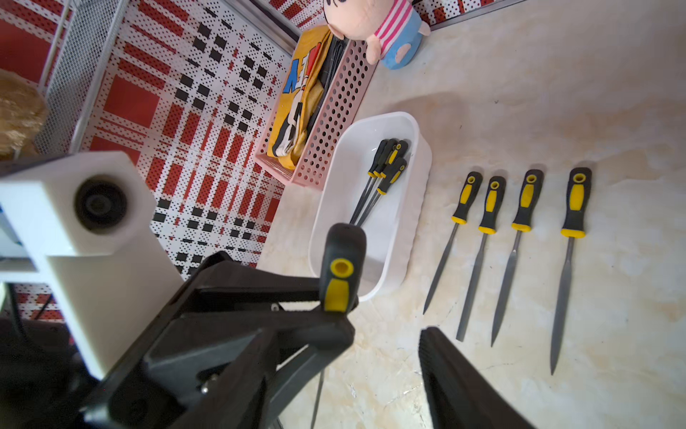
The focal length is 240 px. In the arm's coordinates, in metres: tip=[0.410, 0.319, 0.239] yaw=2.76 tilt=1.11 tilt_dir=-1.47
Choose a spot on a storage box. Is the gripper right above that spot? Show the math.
Storage box: pixel (421, 156)
Spot straight below the gripper: (351, 347)
Gap right in the picture ≈ -0.031 m (measured parallel to the ground, though from here the point appears right of the landing spot)
Gap up in the picture ≈ 0.203 m
Picture right, in the arm's axes = (cos(yaw), sin(yaw)) = (cos(2.76), sin(2.76)) = (-0.928, 0.372)
Picture up, in the arm's axes = (-sin(yaw), cos(yaw)) = (-0.372, -0.928)
Move = gap right × picture right + gap up × picture up = -0.031 × (-0.928, 0.372) + 0.203 × (-0.372, -0.928) = (-0.047, -0.200) m
Goal = tip + move = (0.410, 0.319) + (-0.047, -0.200) = (0.363, 0.119) m
Length of the move = √((-0.047)² + (-0.200)²) = 0.205 m
Lined up (within 0.02 m)? 0.205 ≥ 0.02, so no
